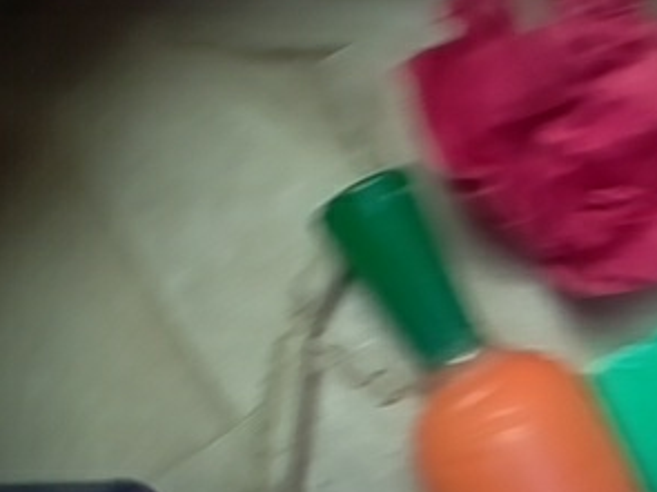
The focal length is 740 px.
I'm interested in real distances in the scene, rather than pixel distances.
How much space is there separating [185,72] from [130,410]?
0.067m

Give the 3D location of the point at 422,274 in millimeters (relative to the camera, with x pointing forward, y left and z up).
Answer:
(116, -14, -5)

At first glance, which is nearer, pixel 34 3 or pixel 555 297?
pixel 555 297

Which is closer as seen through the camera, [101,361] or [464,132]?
[464,132]

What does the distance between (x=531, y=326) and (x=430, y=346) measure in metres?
0.022

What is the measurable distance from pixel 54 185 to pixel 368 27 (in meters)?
0.070

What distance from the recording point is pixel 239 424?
0.433 feet

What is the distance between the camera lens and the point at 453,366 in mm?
110

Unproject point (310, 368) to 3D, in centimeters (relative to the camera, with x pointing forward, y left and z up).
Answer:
(13.1, 0.3, -2.2)

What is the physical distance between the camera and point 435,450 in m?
0.105

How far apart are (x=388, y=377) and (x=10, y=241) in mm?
80

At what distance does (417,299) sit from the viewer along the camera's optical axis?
0.378 ft

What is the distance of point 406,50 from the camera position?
0.479ft

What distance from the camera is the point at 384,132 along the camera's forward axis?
14.2 cm

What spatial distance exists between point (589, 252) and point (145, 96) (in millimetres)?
95

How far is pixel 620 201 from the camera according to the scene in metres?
0.100

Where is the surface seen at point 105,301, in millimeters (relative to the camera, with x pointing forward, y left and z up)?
(144, 42, -10)

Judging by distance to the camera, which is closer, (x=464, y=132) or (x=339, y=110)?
(x=464, y=132)

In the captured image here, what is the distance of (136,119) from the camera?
154 millimetres

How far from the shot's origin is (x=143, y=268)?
0.144 meters
